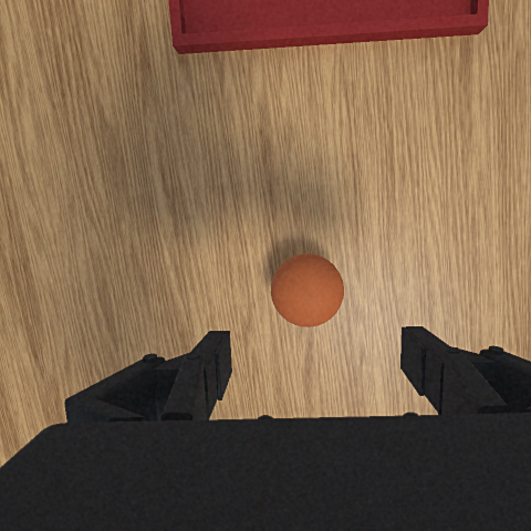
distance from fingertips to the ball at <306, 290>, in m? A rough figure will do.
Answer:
0.08 m away.
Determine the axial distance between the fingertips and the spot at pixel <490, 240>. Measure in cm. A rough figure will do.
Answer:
The spot at pixel <490, 240>: 13 cm.
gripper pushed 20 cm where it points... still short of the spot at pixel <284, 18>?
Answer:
No
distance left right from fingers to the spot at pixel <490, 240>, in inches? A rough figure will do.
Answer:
Something like 6 in to the right.
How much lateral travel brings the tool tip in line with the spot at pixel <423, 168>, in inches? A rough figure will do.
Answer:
That's 4 in to the right.
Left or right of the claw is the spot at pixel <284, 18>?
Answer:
left
